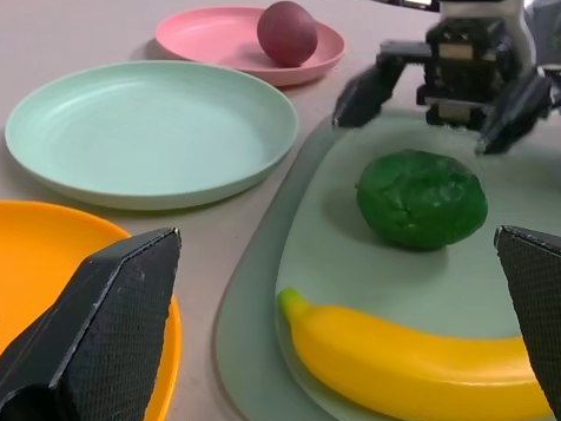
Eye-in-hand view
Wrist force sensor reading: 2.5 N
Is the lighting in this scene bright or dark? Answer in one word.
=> Bright
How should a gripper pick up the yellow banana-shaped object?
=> Close the jaws gently across its narrow middle, rather than gripping it end to end.
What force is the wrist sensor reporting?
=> The wrist sensor is reporting a force of 2.5 N.
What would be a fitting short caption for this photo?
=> Robot grippers over colorful plates and fruit
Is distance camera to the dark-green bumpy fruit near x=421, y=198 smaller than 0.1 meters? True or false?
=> False
